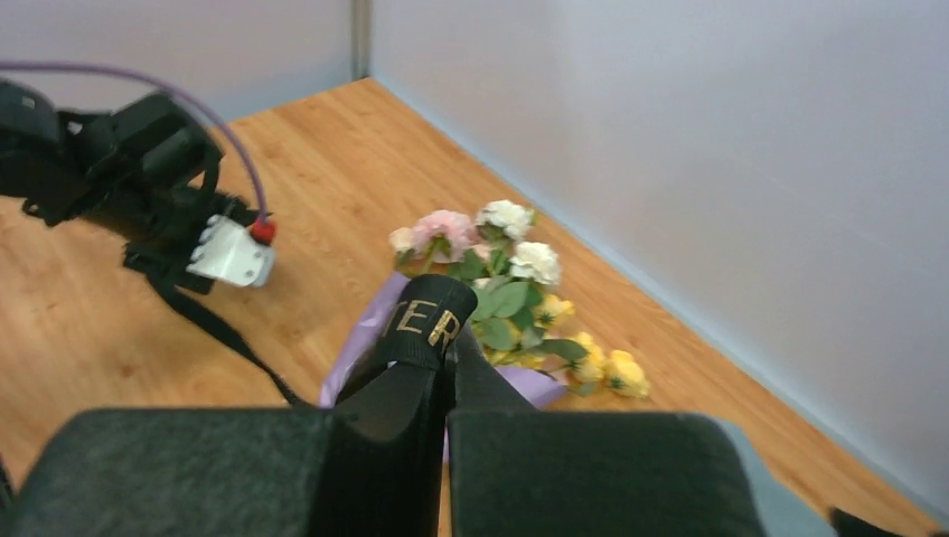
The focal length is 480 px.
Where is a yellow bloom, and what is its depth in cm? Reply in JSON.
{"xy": [627, 383], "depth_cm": 57.0}
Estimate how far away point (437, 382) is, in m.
0.10
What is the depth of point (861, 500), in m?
0.56
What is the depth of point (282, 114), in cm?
83.3
